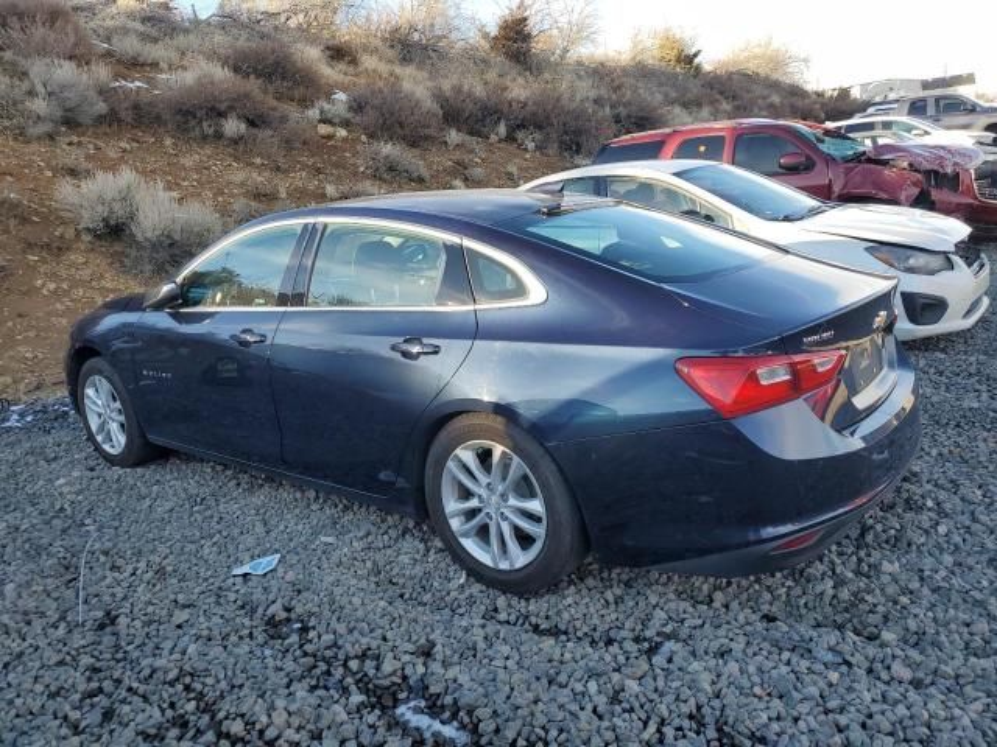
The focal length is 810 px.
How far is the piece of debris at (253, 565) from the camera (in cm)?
364.3
